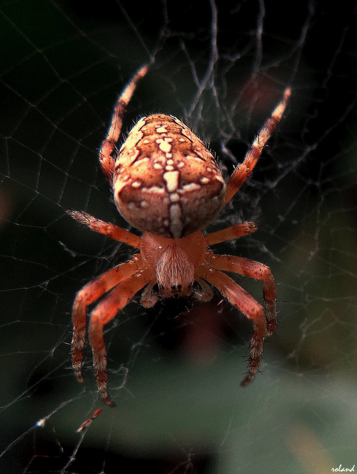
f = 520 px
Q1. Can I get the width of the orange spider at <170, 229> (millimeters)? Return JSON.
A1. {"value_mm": 19}

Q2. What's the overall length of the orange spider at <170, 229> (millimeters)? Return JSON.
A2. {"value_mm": 31}

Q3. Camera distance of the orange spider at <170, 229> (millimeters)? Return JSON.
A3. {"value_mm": 45}

